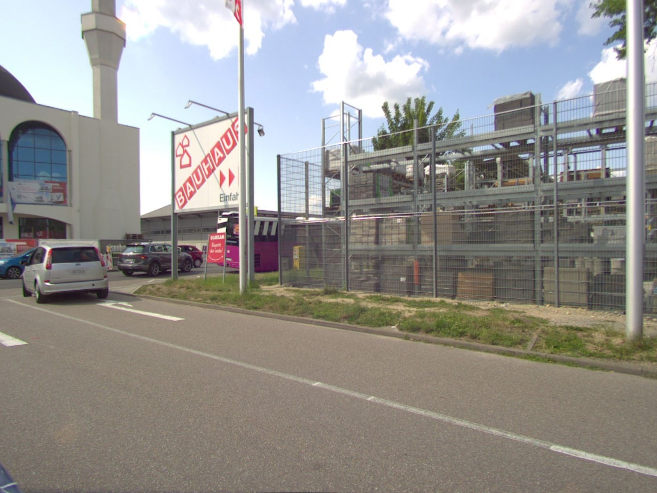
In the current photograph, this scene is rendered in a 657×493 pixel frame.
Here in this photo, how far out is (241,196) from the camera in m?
10.4

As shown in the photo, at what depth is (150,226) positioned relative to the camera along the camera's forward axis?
51.5m

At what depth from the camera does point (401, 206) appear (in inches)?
433

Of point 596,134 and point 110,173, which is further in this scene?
point 110,173

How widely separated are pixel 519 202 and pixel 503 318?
14.1ft

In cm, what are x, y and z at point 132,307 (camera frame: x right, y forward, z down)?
(-505, 1025, 153)

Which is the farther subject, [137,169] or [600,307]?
[137,169]

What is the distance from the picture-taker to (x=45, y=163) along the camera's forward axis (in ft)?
99.5

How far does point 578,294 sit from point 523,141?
367 cm

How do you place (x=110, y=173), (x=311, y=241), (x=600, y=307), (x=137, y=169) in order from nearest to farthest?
(x=600, y=307) → (x=311, y=241) → (x=110, y=173) → (x=137, y=169)

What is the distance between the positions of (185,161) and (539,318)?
11.8m

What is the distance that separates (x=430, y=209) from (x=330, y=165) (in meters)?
3.84

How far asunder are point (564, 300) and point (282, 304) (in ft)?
19.3

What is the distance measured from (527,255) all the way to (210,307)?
7.15m

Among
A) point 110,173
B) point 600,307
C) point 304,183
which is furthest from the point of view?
point 110,173

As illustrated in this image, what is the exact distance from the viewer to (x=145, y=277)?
19.3 meters

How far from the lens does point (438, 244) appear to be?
392 inches

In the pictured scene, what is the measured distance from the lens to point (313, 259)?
11990 millimetres

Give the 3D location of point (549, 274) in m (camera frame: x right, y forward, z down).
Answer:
(4.66, 9.02, 0.57)

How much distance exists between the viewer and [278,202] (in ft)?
41.8

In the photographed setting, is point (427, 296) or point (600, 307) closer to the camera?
point (600, 307)

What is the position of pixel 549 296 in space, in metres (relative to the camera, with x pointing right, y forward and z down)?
(4.64, 9.00, 1.03)

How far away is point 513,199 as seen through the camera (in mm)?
10434
